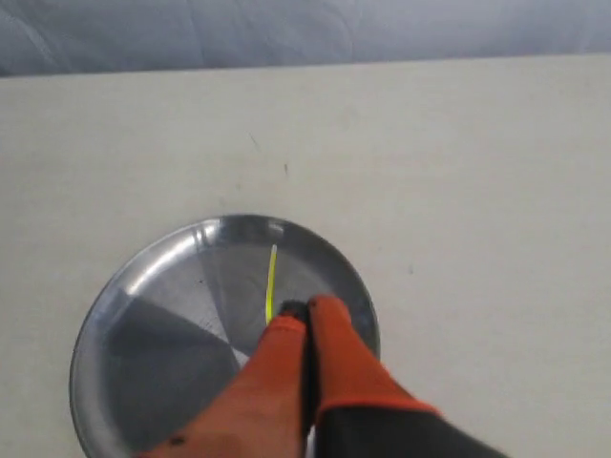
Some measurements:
Input: how far behind point (x=288, y=434), depth-wise, is point (x=127, y=340)? Tell me briefly.
Output: Just about 0.364 m.
Input: Can you tell how far point (x=302, y=390) is from the camera? Tell me briefly.
Output: It's about 0.086 m away.
Input: I'm trying to figure out if point (x=544, y=20) or point (x=284, y=392) is closer to the camera. Which? Tell me briefly.
Output: That would be point (x=284, y=392).
Input: For this image, determine the depth of point (x=67, y=130). Tell me briefly.
Output: Maybe 0.609 m.
Input: From point (x=302, y=390), how far is point (x=434, y=314)? Tell me briefly.
Output: Roughly 0.373 m.
Input: What distance separates point (x=434, y=314) from the camera? Tell me briefly.
Output: Roughly 0.434 m from the viewpoint.
Input: What is the direct line distance between point (x=288, y=434) and point (x=127, y=340)? Tell me briefly.
Output: Best guess: 0.407 m.
